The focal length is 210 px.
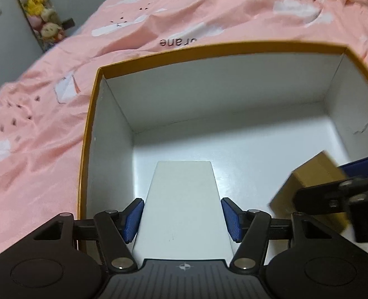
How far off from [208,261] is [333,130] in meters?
0.248

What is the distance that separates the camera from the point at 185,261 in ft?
0.204

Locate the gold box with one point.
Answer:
(312,181)

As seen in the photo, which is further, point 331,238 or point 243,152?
point 243,152

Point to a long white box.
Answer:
(184,198)

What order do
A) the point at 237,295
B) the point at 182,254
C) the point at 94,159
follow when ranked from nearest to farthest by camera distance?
the point at 237,295 → the point at 182,254 → the point at 94,159

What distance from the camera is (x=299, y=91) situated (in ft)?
0.732

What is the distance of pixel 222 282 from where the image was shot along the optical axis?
5.1 cm

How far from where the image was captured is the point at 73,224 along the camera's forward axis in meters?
0.081

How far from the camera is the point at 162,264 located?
0.197 feet

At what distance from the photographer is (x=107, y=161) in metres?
0.173

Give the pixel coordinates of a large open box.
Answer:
(91, 122)

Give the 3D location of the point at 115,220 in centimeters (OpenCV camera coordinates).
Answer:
(-3.5, 3.6, 9.8)

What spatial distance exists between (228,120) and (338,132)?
0.149m

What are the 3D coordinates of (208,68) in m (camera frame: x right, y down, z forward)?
(0.024, -0.080, 0.194)

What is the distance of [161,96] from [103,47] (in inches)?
9.53

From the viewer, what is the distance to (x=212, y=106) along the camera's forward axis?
0.778 feet

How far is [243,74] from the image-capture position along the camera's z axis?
202 millimetres

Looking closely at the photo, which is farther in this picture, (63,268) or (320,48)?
(320,48)

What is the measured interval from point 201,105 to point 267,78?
8.2 centimetres
